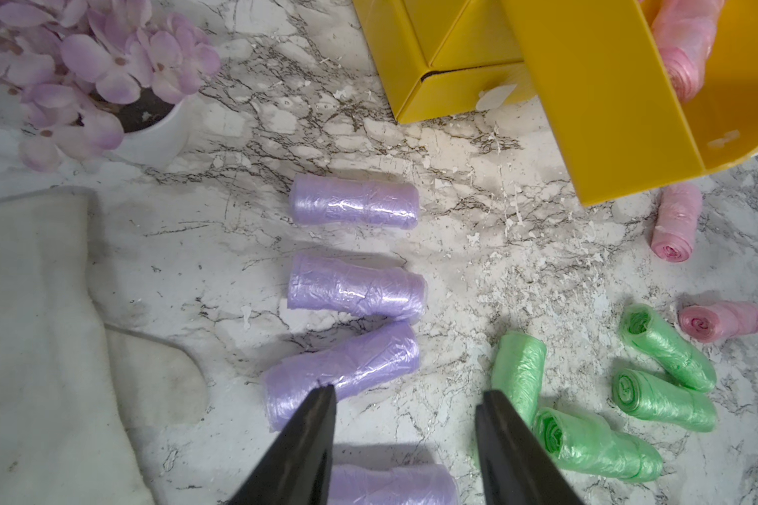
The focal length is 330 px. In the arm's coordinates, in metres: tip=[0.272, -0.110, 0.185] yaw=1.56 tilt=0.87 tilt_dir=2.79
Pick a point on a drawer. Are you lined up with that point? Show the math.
Drawer: at (684, 28)
Going straight down, the gripper lands at: (322, 365)
Error right in the image ~ 0.173 m
Error up in the image ~ 0.178 m
Image right, in the arm's axes = (cos(yaw), sin(yaw)) = (cos(1.56), sin(1.56)) = (0.011, 1.000)
Image up, in the arm's axes = (-sin(yaw), cos(yaw)) = (-1.000, 0.011)
Move = error right * image right + error up * image up = 0.173 * (0.011, 1.000) + 0.178 * (-1.000, 0.011) = (-0.176, 0.175) m
Target = tip + move = (0.272, -0.110) + (-0.176, 0.175) = (0.096, 0.065) m
Length of the move = sqrt((-0.176)**2 + 0.175**2) = 0.248 m
Lined up (within 0.02 m)? 0.248 >= 0.02, so no
